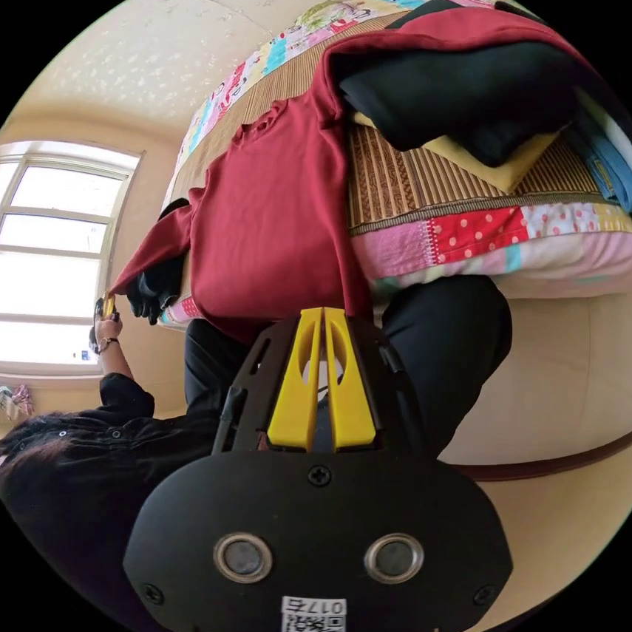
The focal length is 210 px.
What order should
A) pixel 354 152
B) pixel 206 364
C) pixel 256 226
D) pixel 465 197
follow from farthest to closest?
pixel 206 364 → pixel 256 226 → pixel 354 152 → pixel 465 197

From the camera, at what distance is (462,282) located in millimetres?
246

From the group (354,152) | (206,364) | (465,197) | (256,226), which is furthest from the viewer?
(206,364)

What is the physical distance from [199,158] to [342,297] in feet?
3.62

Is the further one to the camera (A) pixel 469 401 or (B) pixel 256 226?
(B) pixel 256 226

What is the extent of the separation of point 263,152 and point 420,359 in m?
0.58

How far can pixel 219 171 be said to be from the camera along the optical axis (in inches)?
21.94

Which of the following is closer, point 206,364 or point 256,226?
point 256,226

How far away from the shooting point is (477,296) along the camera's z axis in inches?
9.17

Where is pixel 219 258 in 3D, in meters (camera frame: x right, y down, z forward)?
(-0.248, -0.149, 0.495)

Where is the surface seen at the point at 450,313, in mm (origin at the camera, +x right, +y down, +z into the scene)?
(178, -3, 244)

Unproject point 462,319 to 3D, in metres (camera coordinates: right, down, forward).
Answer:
(0.191, 0.005, 0.234)

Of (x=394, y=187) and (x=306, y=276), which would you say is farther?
(x=306, y=276)

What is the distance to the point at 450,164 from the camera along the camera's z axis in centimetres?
21.1

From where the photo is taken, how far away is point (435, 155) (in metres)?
0.22

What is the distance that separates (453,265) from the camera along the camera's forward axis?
0.24m

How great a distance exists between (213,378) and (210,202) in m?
0.56

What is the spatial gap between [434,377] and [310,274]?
0.802 feet

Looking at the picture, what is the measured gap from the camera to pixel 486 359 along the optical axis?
0.22m

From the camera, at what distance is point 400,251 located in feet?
0.86

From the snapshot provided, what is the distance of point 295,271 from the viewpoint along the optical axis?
1.180 ft

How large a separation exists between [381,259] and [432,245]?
0.237 feet

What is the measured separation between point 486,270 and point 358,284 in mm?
188
